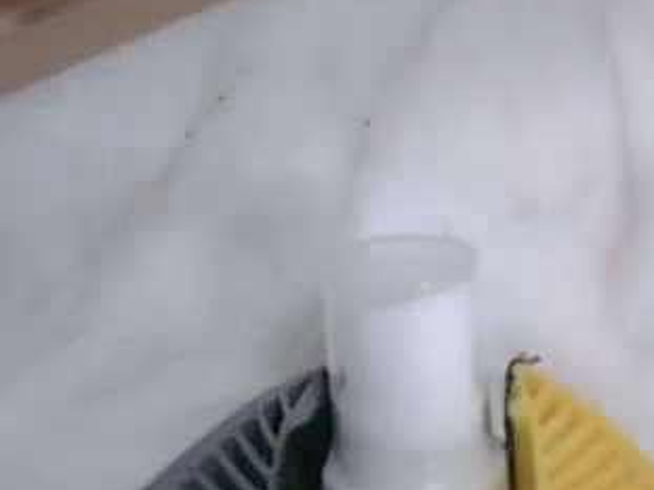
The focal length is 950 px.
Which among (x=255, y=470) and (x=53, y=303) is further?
(x=53, y=303)

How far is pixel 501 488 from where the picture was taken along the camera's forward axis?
120mm

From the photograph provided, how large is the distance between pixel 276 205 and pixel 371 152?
1.6 centimetres

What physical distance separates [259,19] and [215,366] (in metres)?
0.05

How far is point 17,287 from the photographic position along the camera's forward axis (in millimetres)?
143

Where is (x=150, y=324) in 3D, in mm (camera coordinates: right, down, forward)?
(-26, 12, 143)

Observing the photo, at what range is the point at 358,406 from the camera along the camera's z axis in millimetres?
120

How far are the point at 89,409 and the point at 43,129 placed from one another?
0.04 metres

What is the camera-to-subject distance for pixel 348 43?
0.454 ft

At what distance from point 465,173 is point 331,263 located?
24 mm

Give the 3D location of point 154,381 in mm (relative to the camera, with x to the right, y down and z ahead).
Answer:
(-25, 20, 144)

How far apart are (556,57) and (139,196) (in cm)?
6.4

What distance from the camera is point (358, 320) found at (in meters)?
0.12

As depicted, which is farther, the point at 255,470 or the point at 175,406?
the point at 175,406

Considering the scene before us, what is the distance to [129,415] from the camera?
5.70 inches

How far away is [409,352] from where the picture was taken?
117 mm

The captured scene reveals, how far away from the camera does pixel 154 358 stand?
0.14 meters

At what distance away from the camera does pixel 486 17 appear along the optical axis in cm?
13.7

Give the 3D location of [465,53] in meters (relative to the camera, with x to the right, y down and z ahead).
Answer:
(0.020, -0.028, 0.138)
